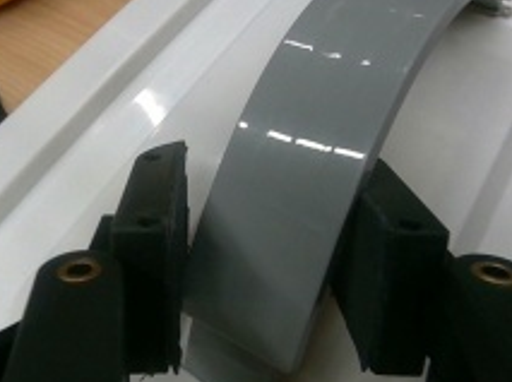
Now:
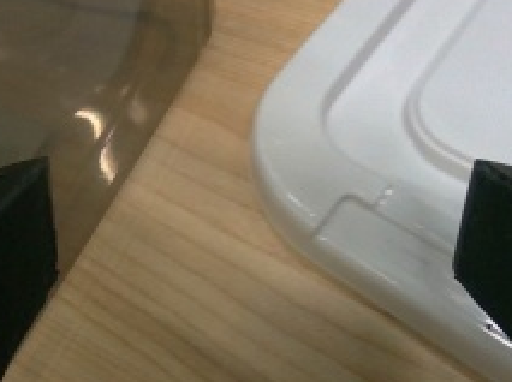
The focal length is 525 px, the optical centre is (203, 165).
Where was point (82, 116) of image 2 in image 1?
hidden
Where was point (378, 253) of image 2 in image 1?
out of view
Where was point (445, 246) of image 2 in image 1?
out of view
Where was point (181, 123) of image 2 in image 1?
out of view
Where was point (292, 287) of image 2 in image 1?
out of view
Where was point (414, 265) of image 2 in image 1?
out of view
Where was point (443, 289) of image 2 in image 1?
out of view
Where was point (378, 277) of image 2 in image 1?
out of view
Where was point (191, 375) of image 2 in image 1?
out of view
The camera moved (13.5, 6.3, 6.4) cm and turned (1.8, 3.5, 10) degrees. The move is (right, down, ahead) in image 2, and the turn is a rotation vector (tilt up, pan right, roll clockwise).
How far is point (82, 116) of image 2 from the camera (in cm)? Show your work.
Match in image 1: hidden, so can't triangulate
Estimated depth: about 17.0 cm
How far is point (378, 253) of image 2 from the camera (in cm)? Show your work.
Match in image 1: out of view, so can't triangulate
Estimated depth: about 12.1 cm
